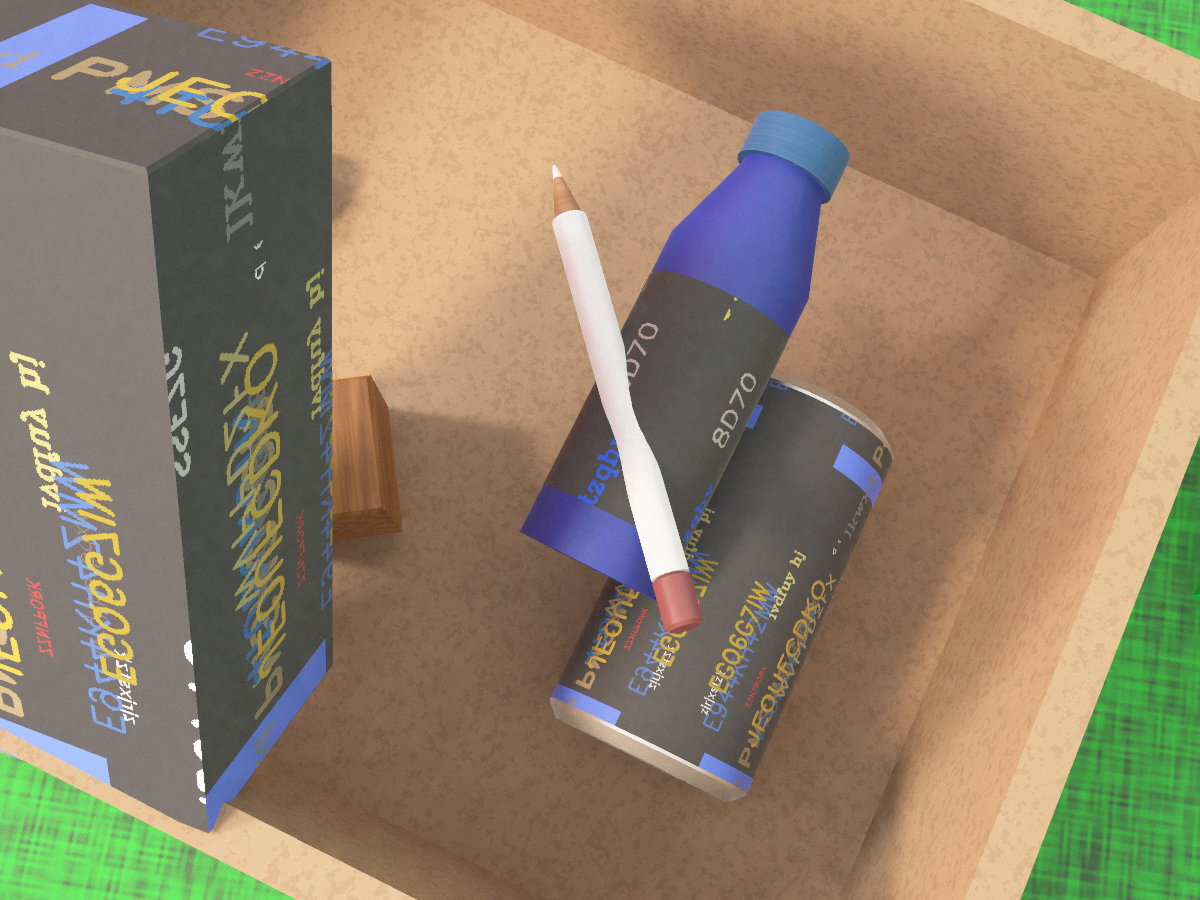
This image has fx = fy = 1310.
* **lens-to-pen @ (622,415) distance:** 13.9 in
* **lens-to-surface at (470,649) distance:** 17.2 in
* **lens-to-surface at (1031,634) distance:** 14.0 in
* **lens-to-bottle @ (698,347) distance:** 13.9 in
